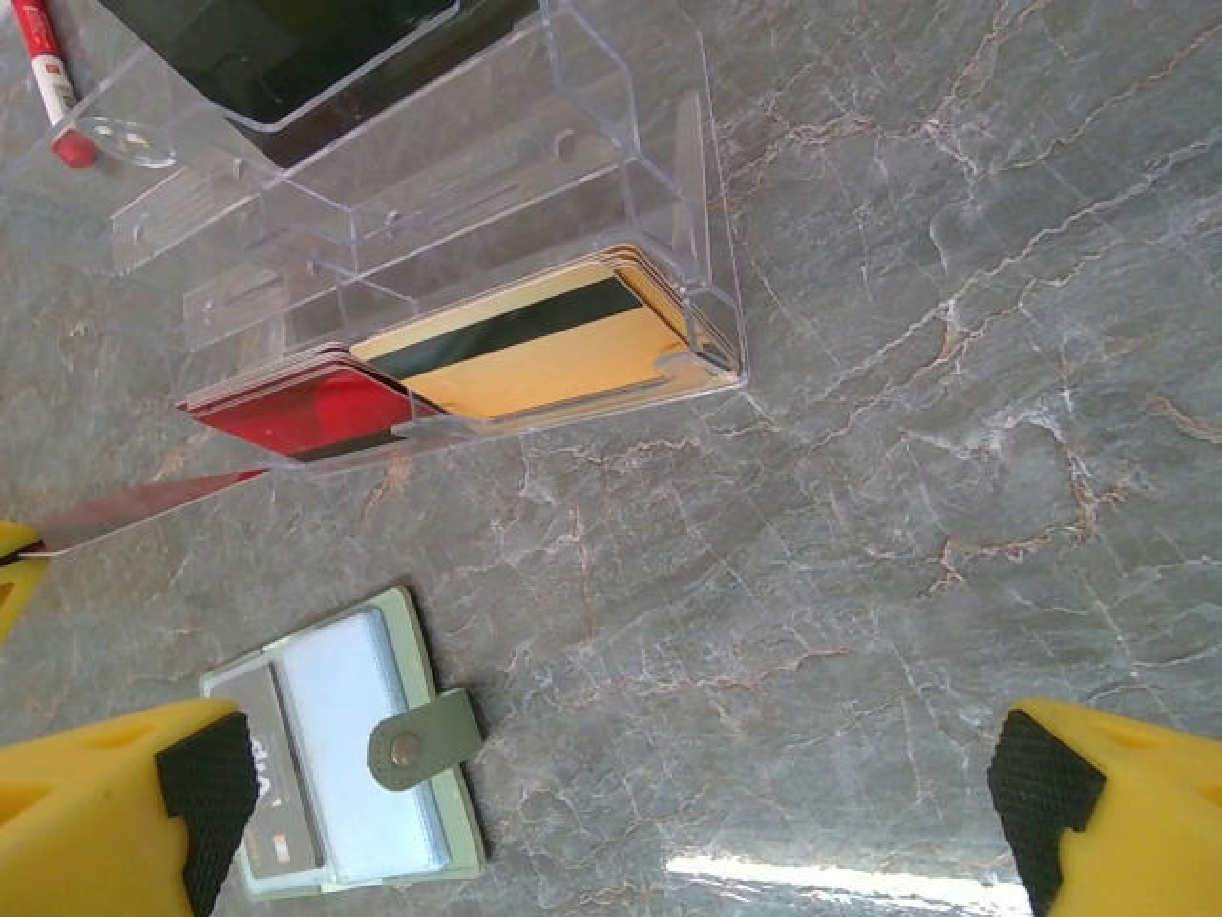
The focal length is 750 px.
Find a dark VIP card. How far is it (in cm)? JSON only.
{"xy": [281, 845], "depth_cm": 31.4}
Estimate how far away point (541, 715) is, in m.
0.246
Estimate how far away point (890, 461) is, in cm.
18.5
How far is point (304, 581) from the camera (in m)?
0.314
